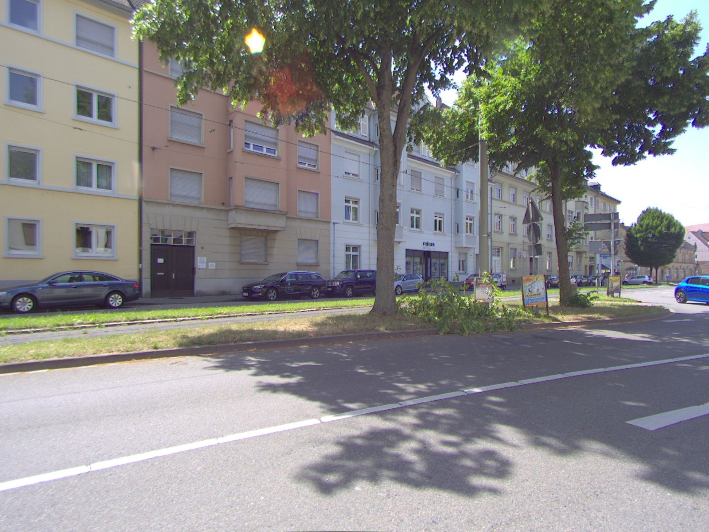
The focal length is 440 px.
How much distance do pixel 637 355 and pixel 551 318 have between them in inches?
182

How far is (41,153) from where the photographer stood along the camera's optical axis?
18.5 meters

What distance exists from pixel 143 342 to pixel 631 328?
38.2 ft

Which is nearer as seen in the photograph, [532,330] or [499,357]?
[499,357]

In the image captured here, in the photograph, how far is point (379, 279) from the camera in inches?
458

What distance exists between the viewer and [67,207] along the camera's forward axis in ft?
62.7

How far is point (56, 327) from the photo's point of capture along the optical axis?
1045 centimetres

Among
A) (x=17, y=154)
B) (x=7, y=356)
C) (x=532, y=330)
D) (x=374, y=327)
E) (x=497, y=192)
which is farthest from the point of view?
(x=497, y=192)

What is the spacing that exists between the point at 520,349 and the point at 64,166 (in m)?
20.2

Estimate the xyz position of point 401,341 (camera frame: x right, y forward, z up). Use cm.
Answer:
(95, 889, -146)

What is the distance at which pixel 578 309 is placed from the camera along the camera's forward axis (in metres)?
15.1

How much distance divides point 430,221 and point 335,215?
1188 cm

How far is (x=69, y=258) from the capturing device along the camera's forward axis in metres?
19.2

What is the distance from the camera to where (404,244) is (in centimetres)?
3692

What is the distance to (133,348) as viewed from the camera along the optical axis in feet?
22.6

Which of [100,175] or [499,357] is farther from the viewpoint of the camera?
[100,175]

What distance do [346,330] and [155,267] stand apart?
16304 mm

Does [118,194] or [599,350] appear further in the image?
[118,194]

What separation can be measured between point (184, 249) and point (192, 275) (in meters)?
1.39

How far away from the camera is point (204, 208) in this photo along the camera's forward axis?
23.9m

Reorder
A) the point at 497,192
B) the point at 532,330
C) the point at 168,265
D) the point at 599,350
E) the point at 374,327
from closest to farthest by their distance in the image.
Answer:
1. the point at 599,350
2. the point at 374,327
3. the point at 532,330
4. the point at 168,265
5. the point at 497,192

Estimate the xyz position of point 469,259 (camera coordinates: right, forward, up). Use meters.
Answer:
(11.62, 44.66, 0.62)

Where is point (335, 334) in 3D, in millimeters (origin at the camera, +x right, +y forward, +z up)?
(-401, 8939, -1346)
